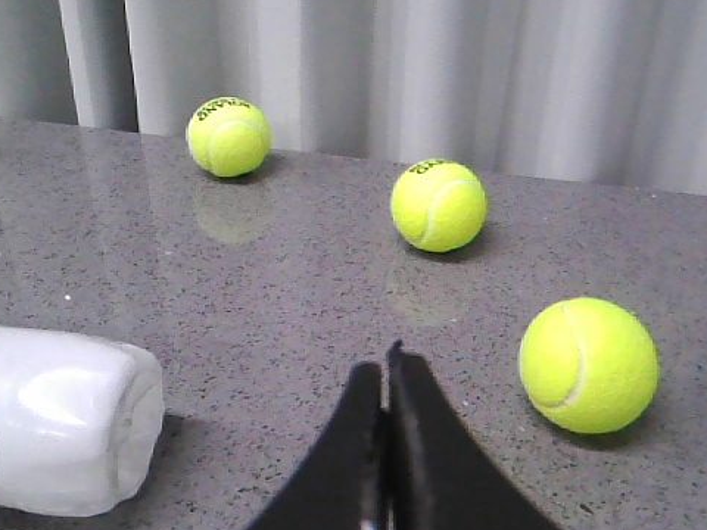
Operator: the camera and the spot at 645,371 less than 80cm apart? (Y/N)
Robot: Y
Operator: Guess how far the spot at 307,427 is from the lens.
Robot: 37.6cm
Operator: What distance separates the spot at 371,27 from the camera?
Robot: 63.8cm
Operator: Give me the range from the camera to the spot at 5,302.
Robot: 46.1cm
Operator: Tell me the distance from the viewpoint to the spot at 112,59.
Robot: 69.2cm
Operator: For this image, determine the depth of the spot at 9,304.
Robot: 46.1cm
Operator: How far does the spot at 503,72 lie from the point of view of this shot?
Robot: 63.8cm
Operator: Straight-line distance, the spot at 112,59 to the spot at 645,371?
Robot: 56.1cm
